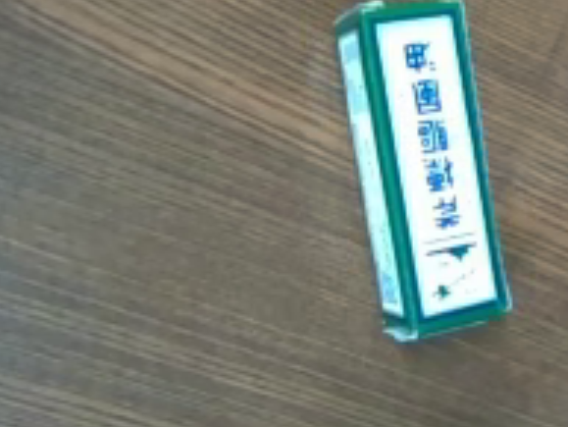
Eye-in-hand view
How far back from the lens is the green box near <425, 166> in m?
=> 0.268
Compute the depth of the point at <548, 295> in camera coordinates. I need it in m.
=> 0.308
Where along the depth axis is the point at <442, 101>, counting from the camera in m?
=> 0.269
does the point at <95, 163> exceed 0.2 m in distance from the camera
Answer yes or no.
=> Yes.
What depth would a depth sensor at the camera report for the point at <504, 201> in m?
=> 0.304
How much distance separates the camera from the point at <542, 216> in m?
=> 0.307
So is the point at <360, 293> further from the camera than 0.4 m, would you say? Answer yes or no.
=> No.
